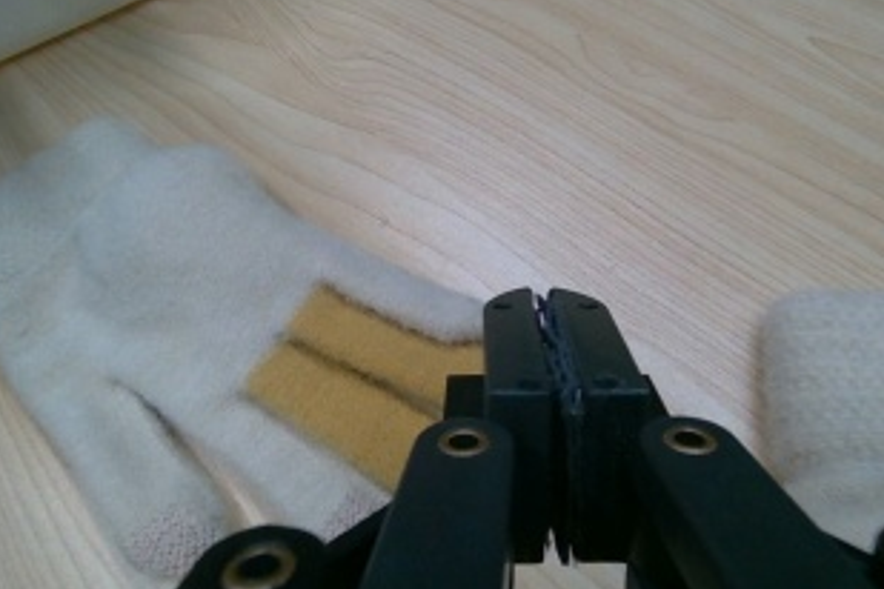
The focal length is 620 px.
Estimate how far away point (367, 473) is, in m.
0.15
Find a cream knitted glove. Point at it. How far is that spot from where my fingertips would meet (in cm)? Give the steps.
Where the fingertips would meet: at (537, 333), depth ≈ 11.2 cm
Cream knitted glove: at (178, 315), depth ≈ 17.2 cm
Ahead = object depth - fingertip depth = 17.2 - 11.2 = 6.0 cm
Right of the fingertips ≈ -9.4 cm
Down from the fingertips ≈ -0.1 cm
Distance = √(ahead² + right² + down²) = √(6.0² + (-9.4)² + (-0.1)²) = 11.2 cm
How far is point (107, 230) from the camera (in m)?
0.19
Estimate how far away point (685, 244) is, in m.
0.20
